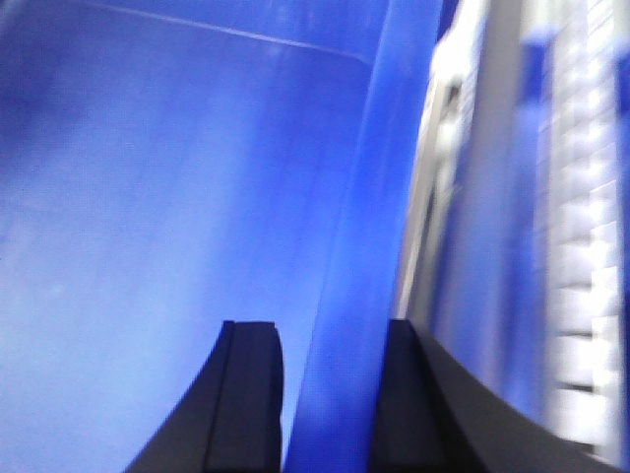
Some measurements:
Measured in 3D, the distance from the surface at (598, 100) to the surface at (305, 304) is 13 inches.
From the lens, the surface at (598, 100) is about 17 inches away.
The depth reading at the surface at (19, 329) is 10 inches.
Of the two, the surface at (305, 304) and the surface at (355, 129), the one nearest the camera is the surface at (305, 304).
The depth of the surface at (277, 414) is 3 inches.
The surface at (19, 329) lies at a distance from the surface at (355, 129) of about 9 inches.
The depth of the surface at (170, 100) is 12 inches.
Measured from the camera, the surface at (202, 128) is 12 inches away.
